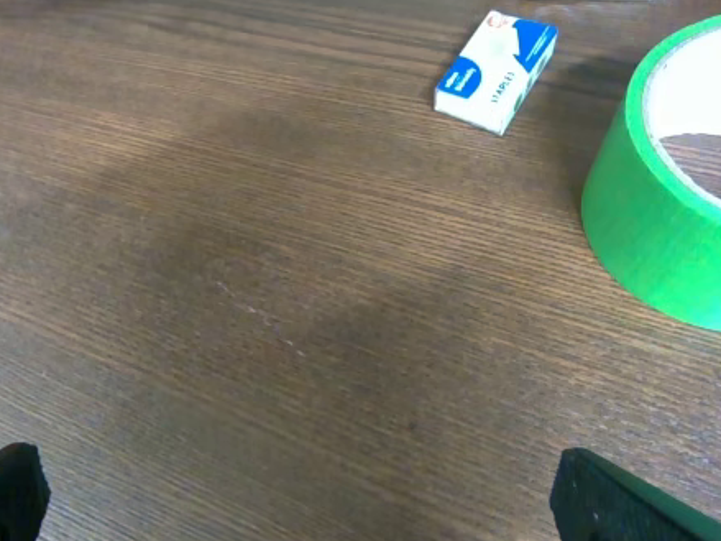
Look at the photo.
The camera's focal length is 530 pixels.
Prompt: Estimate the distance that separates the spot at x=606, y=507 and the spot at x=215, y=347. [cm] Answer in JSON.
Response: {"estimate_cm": 14.6}

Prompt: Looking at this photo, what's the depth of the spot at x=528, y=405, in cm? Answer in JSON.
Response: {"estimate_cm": 17.9}

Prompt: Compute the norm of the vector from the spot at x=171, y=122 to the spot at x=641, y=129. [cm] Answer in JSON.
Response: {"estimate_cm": 19.8}

